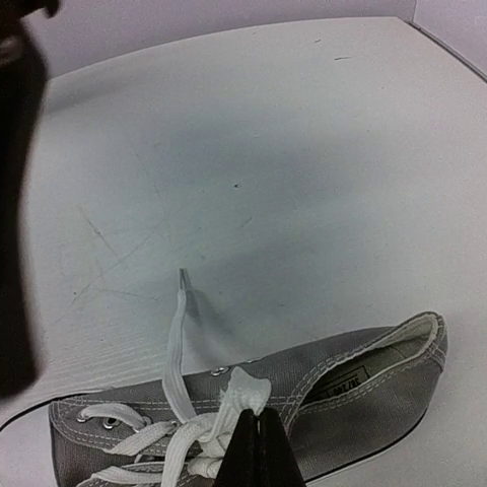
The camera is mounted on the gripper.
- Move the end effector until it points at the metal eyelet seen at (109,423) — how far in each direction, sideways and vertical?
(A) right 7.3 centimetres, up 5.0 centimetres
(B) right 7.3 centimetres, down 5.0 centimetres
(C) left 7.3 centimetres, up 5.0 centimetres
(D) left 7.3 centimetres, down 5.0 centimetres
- D
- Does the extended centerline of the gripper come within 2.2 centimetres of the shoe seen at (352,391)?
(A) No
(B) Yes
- A
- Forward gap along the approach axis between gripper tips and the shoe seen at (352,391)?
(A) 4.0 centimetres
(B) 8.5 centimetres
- A
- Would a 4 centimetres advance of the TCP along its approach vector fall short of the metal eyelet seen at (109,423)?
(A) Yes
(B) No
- B
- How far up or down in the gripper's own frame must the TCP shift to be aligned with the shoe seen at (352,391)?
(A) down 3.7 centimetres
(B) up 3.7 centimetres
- A
